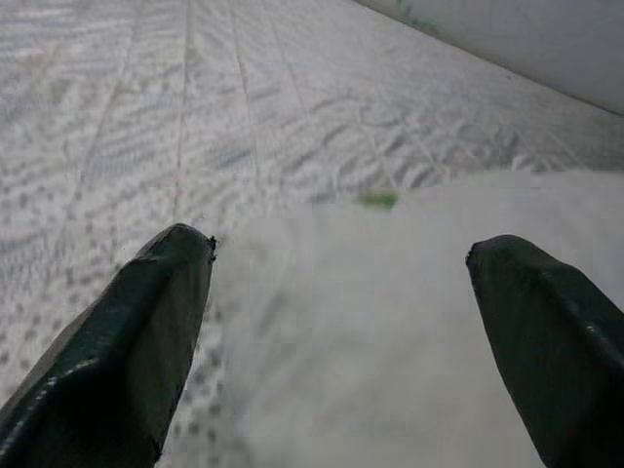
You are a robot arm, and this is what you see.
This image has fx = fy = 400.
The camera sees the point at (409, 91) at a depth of eighty-three centimetres.
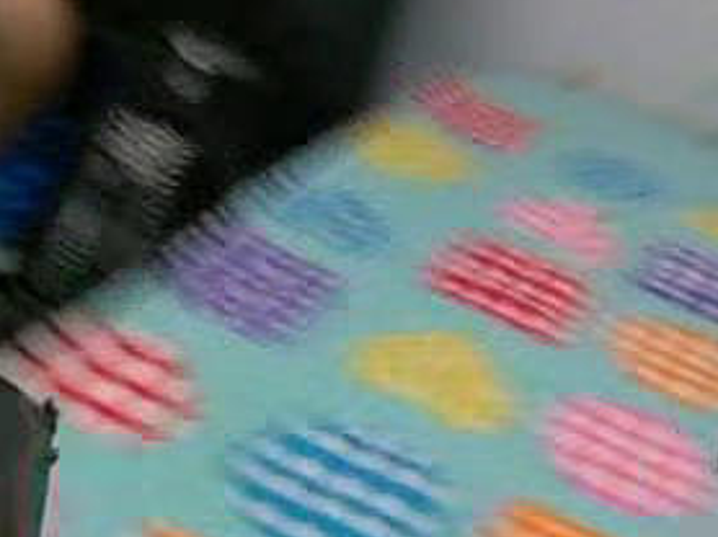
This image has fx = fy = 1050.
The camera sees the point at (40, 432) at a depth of nine centimetres.
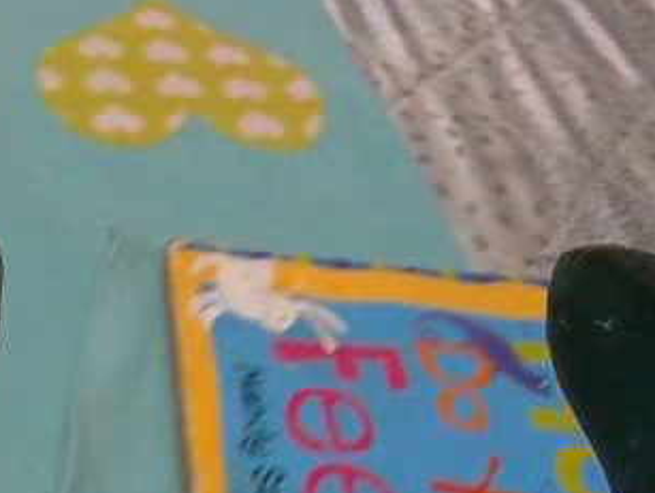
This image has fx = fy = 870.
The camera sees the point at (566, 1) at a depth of fifty-seven centimetres.
